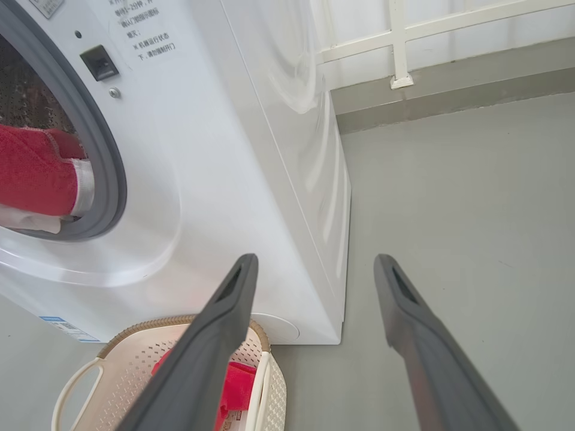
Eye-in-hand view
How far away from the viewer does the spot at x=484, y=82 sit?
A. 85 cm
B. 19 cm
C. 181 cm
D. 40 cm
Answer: A. 85 cm
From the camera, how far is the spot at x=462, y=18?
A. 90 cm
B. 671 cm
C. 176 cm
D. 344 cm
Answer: A. 90 cm
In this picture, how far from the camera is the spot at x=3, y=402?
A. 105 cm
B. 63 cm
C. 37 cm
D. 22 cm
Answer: B. 63 cm
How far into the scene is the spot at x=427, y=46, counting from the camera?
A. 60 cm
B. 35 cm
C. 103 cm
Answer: C. 103 cm
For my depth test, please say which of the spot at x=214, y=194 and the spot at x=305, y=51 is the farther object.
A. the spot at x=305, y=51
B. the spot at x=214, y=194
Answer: A. the spot at x=305, y=51
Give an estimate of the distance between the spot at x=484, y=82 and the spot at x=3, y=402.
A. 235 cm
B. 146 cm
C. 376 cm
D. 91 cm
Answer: B. 146 cm
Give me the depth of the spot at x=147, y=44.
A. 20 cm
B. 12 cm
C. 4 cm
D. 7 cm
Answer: A. 20 cm
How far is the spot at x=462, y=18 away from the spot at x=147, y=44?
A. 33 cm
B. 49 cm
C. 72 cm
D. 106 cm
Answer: D. 106 cm
